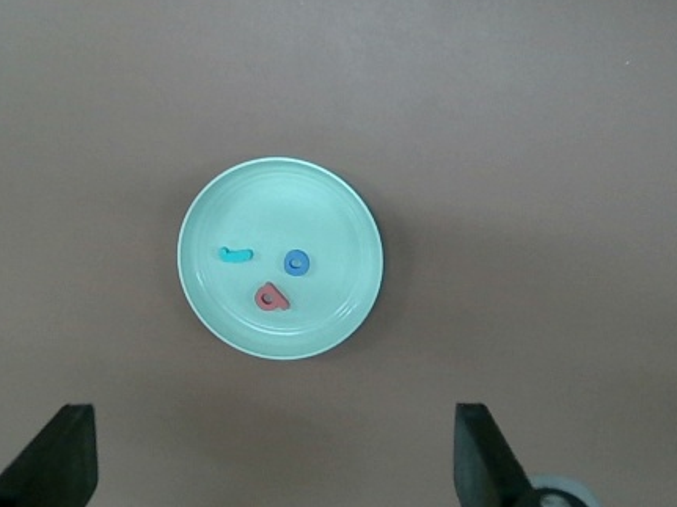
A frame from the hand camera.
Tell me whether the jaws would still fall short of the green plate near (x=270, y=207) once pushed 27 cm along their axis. yes
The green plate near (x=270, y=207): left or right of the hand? left
